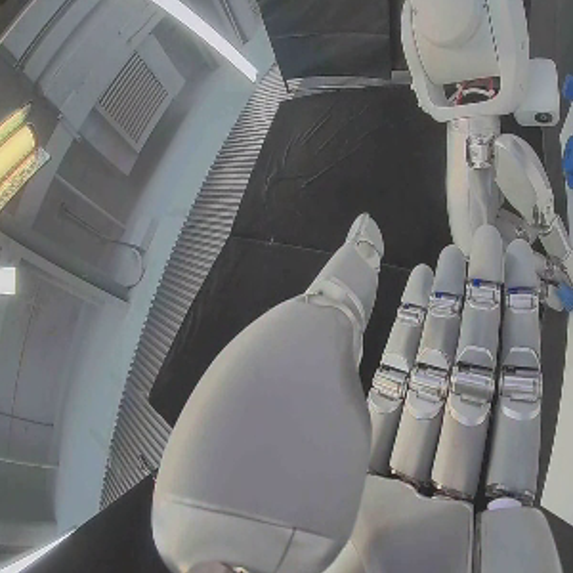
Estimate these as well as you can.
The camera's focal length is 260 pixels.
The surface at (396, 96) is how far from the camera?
approximately 101.7 cm

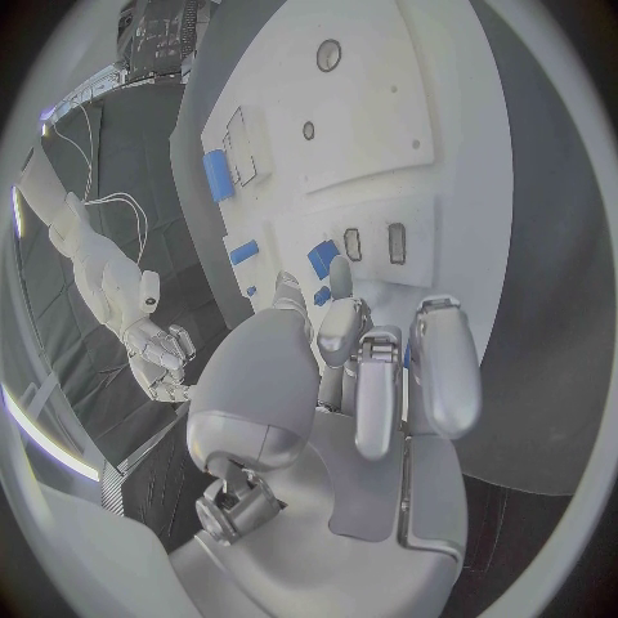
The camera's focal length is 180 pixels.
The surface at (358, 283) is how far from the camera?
approximately 15.9 cm

